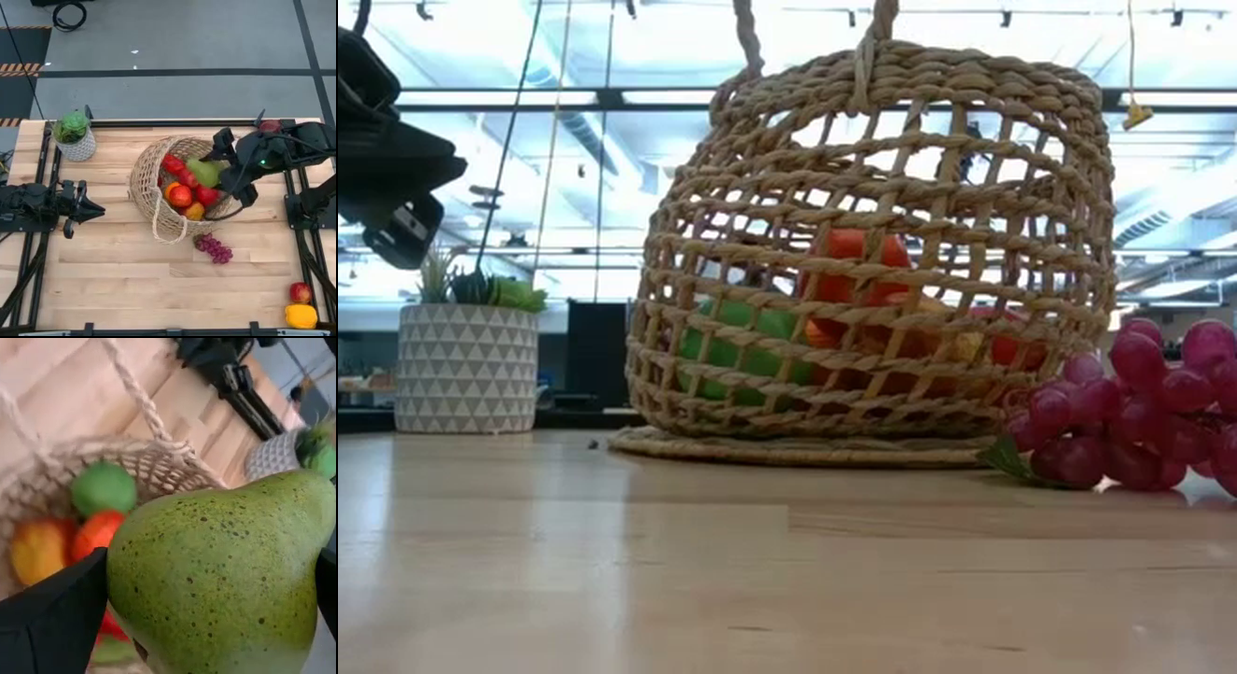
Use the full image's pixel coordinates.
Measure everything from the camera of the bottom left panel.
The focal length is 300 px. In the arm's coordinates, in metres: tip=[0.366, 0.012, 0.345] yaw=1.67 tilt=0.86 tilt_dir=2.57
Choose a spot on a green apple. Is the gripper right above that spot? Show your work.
Green apple: pixel (104, 488)
Where the gripper would land: (214, 559)
Gap right in the image ≈ 0.052 m, ignoring height (the point only appears left of the landing spot because of the viewpoint)
Gap up in the image ≈ 0.113 m
Image right, in the arm's axes = (cos(yaw), sin(yaw)) = (cos(1.67), sin(1.67)) = (-0.099, 0.995)
Image up, in the arm's axes = (-sin(yaw), cos(yaw)) = (-0.995, -0.099)
Move = gap right × image right + gap up × image up = 0.052 × (-0.099, 0.995) + 0.113 × (-0.995, -0.099) = (-0.118, 0.041) m
New position = tip + move = (0.366, 0.012) + (-0.118, 0.041) = (0.248, 0.053) m
Length of the move = √((-0.118)² + 0.041²) = 0.125 m
Lined up (within 0.02 m)? 0.125 ≥ 0.02, so no
